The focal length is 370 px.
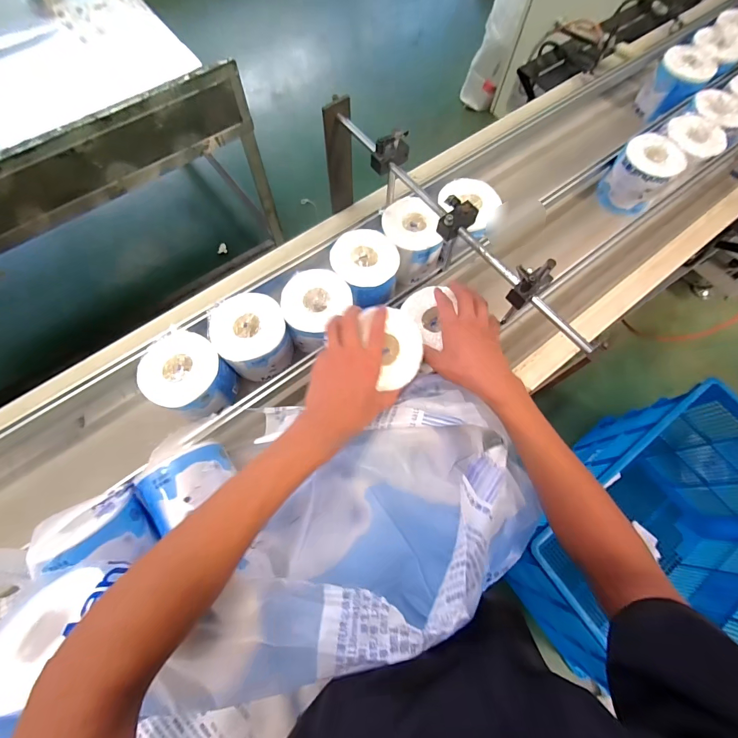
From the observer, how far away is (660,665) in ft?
0.840

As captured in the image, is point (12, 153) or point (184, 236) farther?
point (184, 236)

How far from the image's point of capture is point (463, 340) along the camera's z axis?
47.5cm

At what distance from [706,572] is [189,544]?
6.385ft

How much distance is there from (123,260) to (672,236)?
90.39 inches

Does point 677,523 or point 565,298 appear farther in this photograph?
point 677,523

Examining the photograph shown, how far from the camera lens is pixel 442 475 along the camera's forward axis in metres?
0.480

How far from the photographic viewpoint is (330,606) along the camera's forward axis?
0.307 metres

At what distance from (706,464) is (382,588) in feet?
5.682

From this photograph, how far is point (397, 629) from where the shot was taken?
0.299 metres

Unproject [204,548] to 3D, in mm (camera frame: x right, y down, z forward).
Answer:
(-125, 137, 280)

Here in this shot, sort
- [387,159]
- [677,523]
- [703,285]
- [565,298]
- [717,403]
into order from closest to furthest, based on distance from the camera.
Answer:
1. [387,159]
2. [565,298]
3. [717,403]
4. [677,523]
5. [703,285]

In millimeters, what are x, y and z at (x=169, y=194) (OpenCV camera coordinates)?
(-1099, -960, 2033)

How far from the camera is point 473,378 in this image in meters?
0.468

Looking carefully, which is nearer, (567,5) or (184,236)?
(567,5)

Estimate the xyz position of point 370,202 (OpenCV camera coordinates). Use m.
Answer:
(0.004, -0.355, 0.788)

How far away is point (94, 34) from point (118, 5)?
16.4 cm

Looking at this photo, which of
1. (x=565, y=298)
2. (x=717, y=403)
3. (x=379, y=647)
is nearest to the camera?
(x=379, y=647)

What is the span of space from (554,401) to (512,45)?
1.931m

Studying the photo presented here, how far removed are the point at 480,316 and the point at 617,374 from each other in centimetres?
164.1

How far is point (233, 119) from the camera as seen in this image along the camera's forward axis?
1098 mm

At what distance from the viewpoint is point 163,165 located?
1079 mm

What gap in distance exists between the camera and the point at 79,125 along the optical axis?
886 mm
